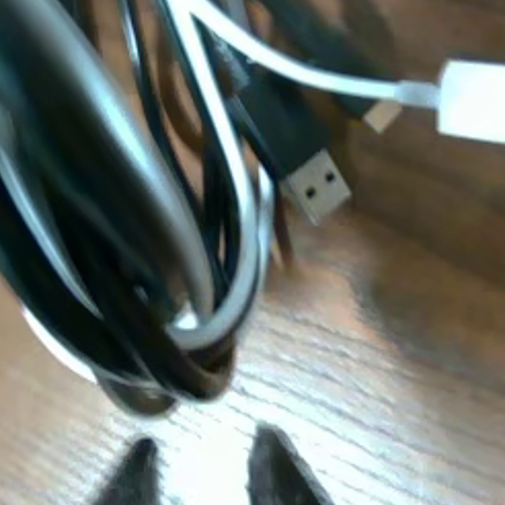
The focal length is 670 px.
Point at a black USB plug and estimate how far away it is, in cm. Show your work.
Position in the image: (282, 126)
Edge pixels: (250, 80), (336, 208)
Span in pixels = √((336 - 250)² + (208 - 80)²) = 154 px
Actual span ≈ 3.4 cm
Depth = focal length × actual span / span in pixels = 670 × 3.4 / 154 = 14.8 cm
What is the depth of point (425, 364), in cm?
14.3
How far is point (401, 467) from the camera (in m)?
0.145
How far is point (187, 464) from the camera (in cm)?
16.3
